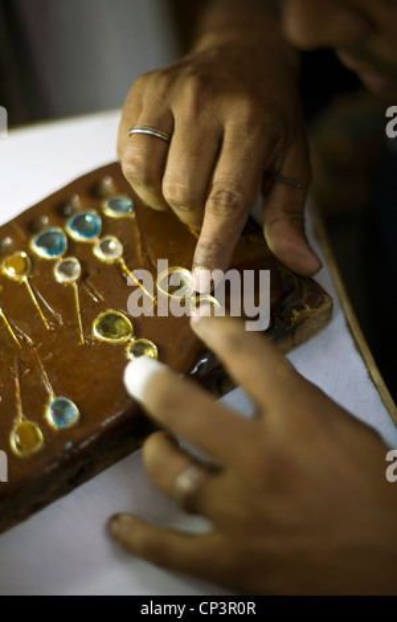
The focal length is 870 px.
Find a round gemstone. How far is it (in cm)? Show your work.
Position in the image: (113, 327)
Opposite edges: (94, 324), (132, 331)
Size in pixels = √((132 - 94)² + (331 - 324)²) = 39 px
Actual size ≈ 1.7 cm
Distance from the camera = focal length × actual size / size in pixels = 870 × 1.7 / 39 = 37.9 cm
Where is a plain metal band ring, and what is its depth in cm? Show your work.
Position in the image: (150, 133)
Opposite edges: (131, 129), (170, 136)
Size in pixels = √((170 - 131)² + (136 - 129)²) = 40 px
Actual size ≈ 1.8 cm
Distance from the camera = focal length × actual size / size in pixels = 870 × 1.8 / 40 = 39.1 cm
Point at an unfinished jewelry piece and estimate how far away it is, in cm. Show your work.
Position in the image: (24, 429)
Opposite edges: (17, 361), (28, 457)
Size in pixels = √((28 - 17)² + (457 - 361)²) = 97 px
Actual size ≈ 4.0 cm
Distance from the camera = focal length × actual size / size in pixels = 870 × 4.0 / 97 = 35.9 cm
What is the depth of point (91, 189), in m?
0.433
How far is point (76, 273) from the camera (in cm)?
40.6
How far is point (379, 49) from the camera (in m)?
0.471
